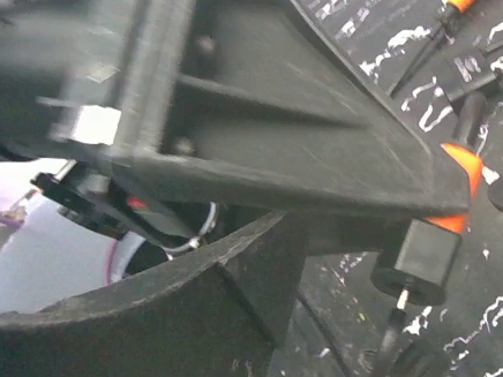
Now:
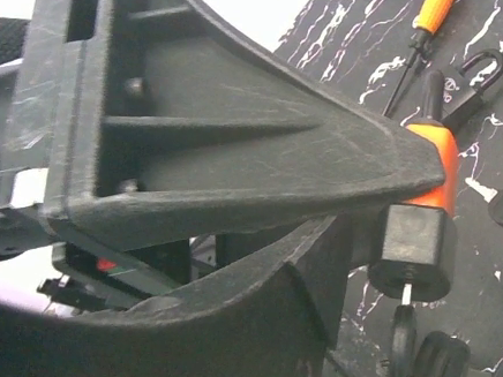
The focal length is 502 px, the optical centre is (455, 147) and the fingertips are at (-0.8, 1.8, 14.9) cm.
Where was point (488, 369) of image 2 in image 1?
[461, 339]
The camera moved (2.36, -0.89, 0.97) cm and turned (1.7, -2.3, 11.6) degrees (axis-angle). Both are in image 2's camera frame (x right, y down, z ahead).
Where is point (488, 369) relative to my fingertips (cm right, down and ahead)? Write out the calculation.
In image 1: (461, 339)
Lens distortion: small
With the camera's turn undone = (461, 339) rotated by (-1.7, 2.3, -11.6) degrees = (522, 349)
Parallax in x = 522 - 488 = 34 px
Pixels from centre = 522 - 455 = 67 px
Depth = (focal length * move right - pixels from centre * move ahead) / parallax = (502 * 2.36 - 67 * 0.97) / 34 = (1184.72 - 64.99) / 34 = 1119.73 / 34 = 32.9 cm
Right of the camera: about 2.2 cm
Down from the camera: about 14.7 cm
From the fingertips = (right, down, depth) - fingertips = (2.2, 14.7, 32.9) - (-0.8, 1.8, 14.9) = (3.0, 12.9, 18.0) cm
If I closed now, would that point be between the fingertips? no
